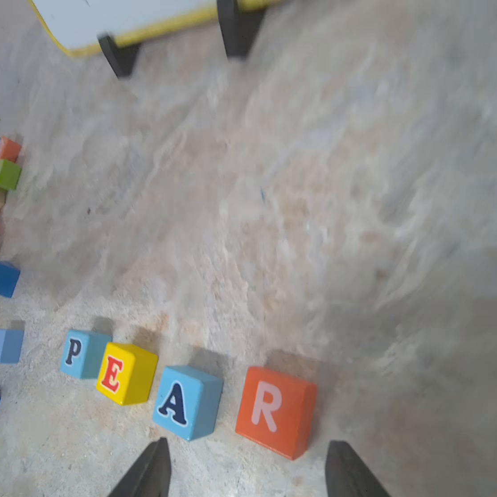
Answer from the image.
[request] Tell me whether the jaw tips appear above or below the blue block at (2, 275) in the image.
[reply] The jaw tips appear below the blue block at (2, 275) in the image.
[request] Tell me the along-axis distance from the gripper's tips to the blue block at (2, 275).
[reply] Looks like 22.5 centimetres.
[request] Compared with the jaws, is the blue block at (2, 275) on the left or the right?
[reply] I'm going with left.
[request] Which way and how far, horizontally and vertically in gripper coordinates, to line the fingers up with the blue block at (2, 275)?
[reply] The gripper should go 26.1 centimetres to the left and 4.6 centimetres down.
